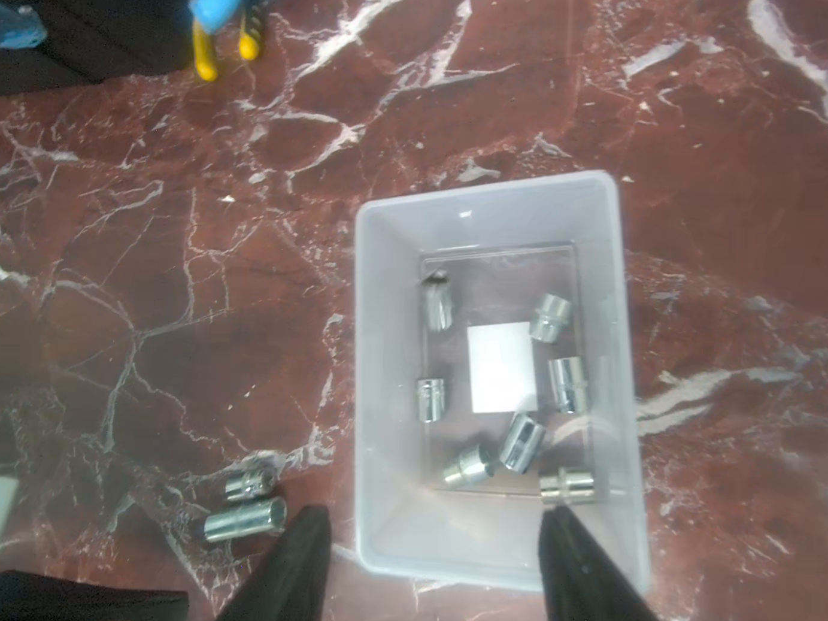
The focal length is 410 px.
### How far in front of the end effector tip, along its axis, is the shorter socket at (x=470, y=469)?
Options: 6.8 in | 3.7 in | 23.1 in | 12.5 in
3.7 in

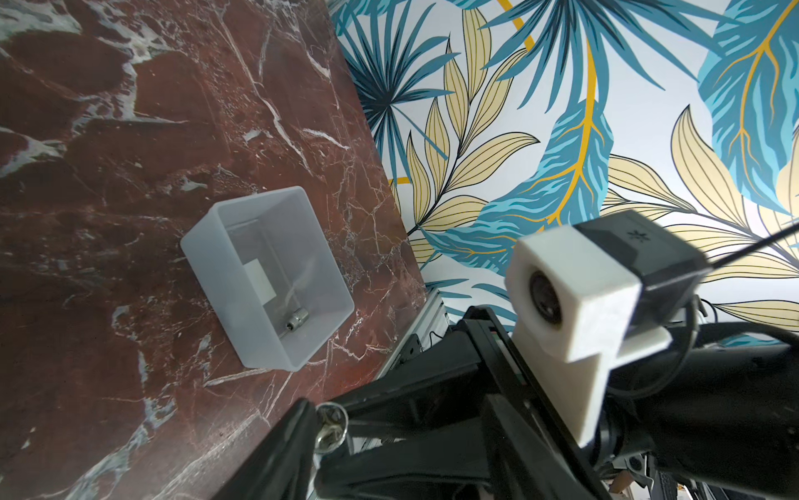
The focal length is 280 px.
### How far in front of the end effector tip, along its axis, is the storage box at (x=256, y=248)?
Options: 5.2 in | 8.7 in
8.7 in

